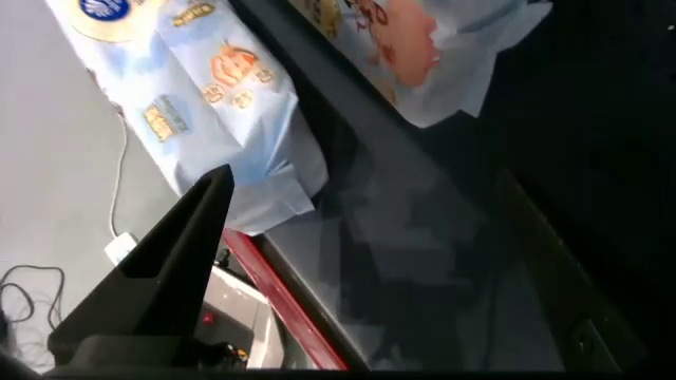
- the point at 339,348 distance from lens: 21.9 centimetres
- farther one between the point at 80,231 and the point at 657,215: The point at 80,231
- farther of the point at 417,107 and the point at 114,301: The point at 417,107
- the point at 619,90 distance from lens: 23.6 centimetres
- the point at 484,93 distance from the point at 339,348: 19.3 centimetres
